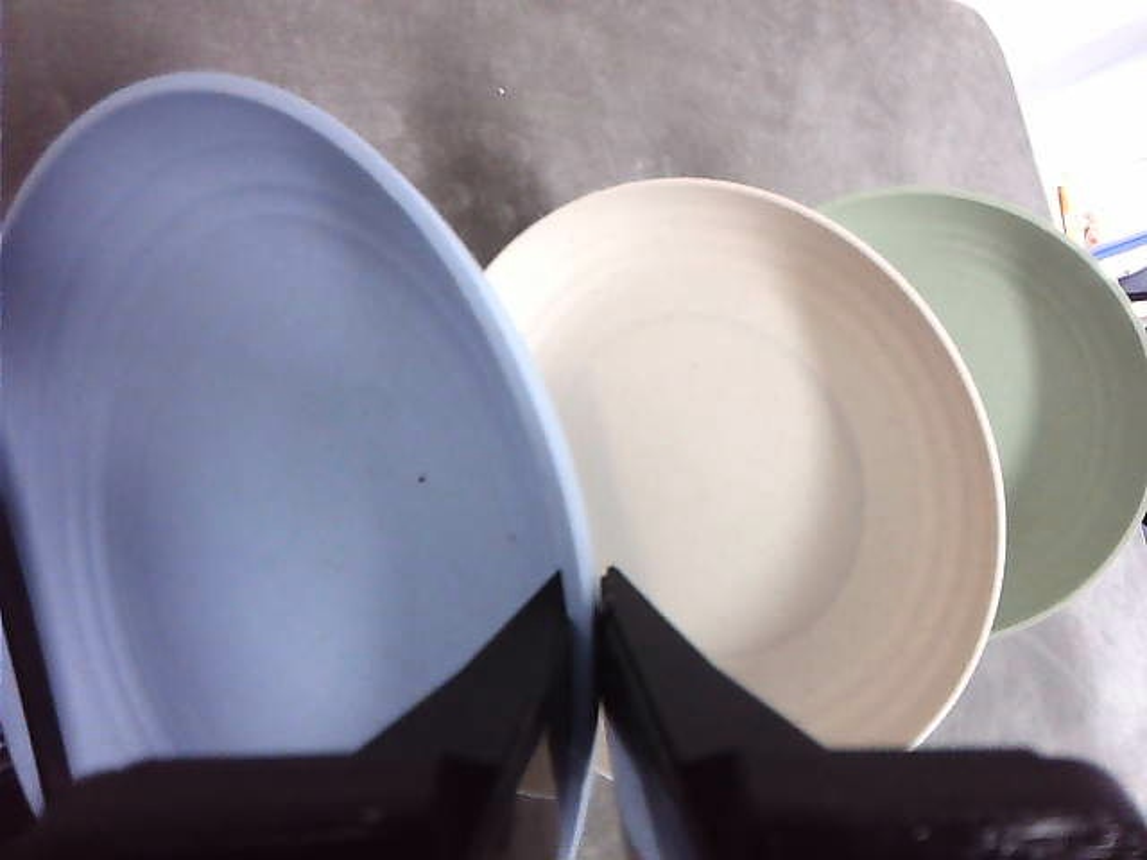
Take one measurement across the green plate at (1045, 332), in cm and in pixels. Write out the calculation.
Actual size: about 15.8 cm
Opposite edges: (949, 192), (1103, 563)
Size in pixels = sqrt((1103 - 949)^2 + (563 - 192)^2) = 402 px
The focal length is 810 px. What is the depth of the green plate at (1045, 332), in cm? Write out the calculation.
Distance from the camera = focal length * actual size / size in pixels = 810 * 15.8 / 402 = 31.8 cm
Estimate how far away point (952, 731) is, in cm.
51.6
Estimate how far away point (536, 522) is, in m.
0.137
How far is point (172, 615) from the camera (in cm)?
19.3
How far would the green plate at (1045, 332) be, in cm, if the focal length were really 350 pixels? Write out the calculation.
Distance from the camera = focal length * actual size / size in pixels = 350 * 15.8 / 402 = 13.8 cm
